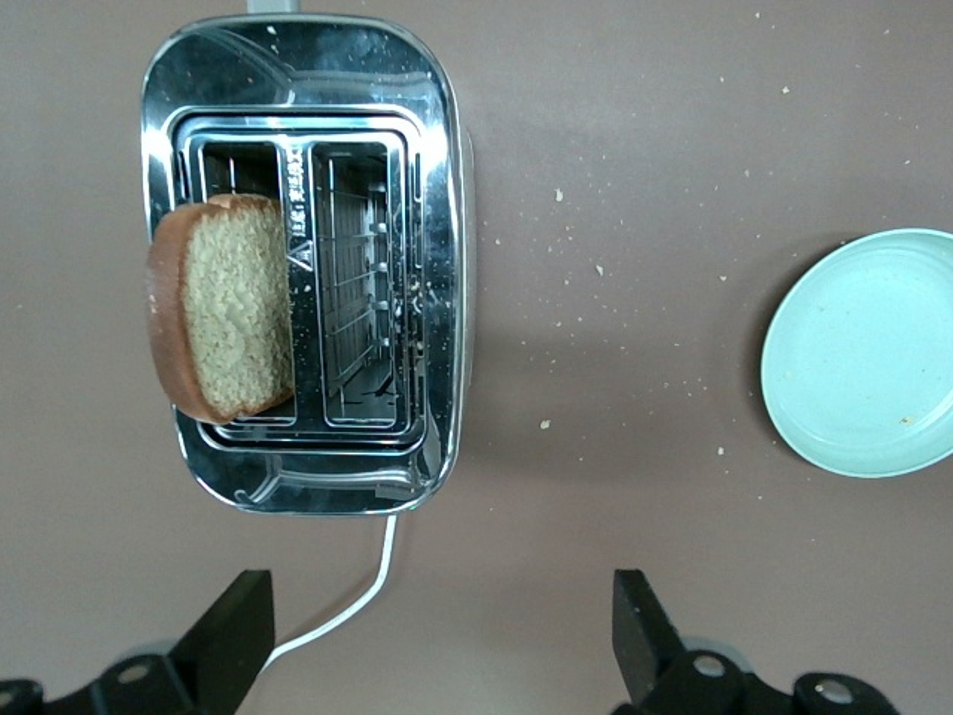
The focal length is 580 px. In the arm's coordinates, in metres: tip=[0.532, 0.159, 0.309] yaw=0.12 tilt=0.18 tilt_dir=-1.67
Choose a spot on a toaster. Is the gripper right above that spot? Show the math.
Toaster: at (316, 112)
Where the gripper would land: (483, 340)
Offset right in the picture: about -0.067 m
Offset up in the picture: about 0.146 m
Picture right, in the arm's axes = (cos(yaw), sin(yaw)) = (cos(0.12), sin(0.12)) = (0.993, 0.120)
Picture up, in the arm's axes = (-sin(yaw), cos(yaw)) = (-0.120, 0.993)
Move = offset right * picture right + offset up * picture up = -0.067 * (0.993, 0.120) + 0.146 * (-0.120, 0.993) = (-0.084, 0.137) m
Goal = tip + move = (0.532, 0.159) + (-0.084, 0.137) = (0.448, 0.296) m
Length of the move = sqrt((-0.084)^2 + 0.137^2) = 0.161 m
Lined up (within 0.02 m)? 0.161 >= 0.02, so no
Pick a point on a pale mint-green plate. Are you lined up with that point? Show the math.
Pale mint-green plate: at (858, 346)
Where the gripper would land: (483, 340)
Offset right in the picture: about 0.302 m
Offset up in the picture: about -0.007 m
Picture right, in the arm's axes = (cos(yaw), sin(yaw)) = (cos(0.12), sin(0.12)) = (0.993, 0.120)
Picture up, in the arm's axes = (-sin(yaw), cos(yaw)) = (-0.120, 0.993)
Move = offset right * picture right + offset up * picture up = 0.302 * (0.993, 0.120) + (-0.007) * (-0.120, 0.993) = (0.301, 0.029) m
Goal = tip + move = (0.532, 0.159) + (0.301, 0.029) = (0.833, 0.188) m
Length of the move = sqrt(0.301^2 + 0.029^2) = 0.302 m
Lined up (within 0.02 m)? 0.302 >= 0.02, so no
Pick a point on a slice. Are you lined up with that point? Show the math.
Slice: at (219, 328)
Where the gripper would land: (483, 340)
Offset right in the picture: about -0.109 m
Offset up in the picture: about 0.053 m
Picture right, in the arm's axes = (cos(yaw), sin(yaw)) = (cos(0.12), sin(0.12)) = (0.993, 0.120)
Picture up, in the arm's axes = (-sin(yaw), cos(yaw)) = (-0.120, 0.993)
Move = offset right * picture right + offset up * picture up = -0.109 * (0.993, 0.120) + 0.053 * (-0.120, 0.993) = (-0.115, 0.040) m
Goal = tip + move = (0.532, 0.159) + (-0.115, 0.040) = (0.417, 0.199) m
Length of the move = sqrt((-0.115)^2 + 0.040^2) = 0.122 m
Lined up (within 0.02 m)? 0.122 >= 0.02, so no
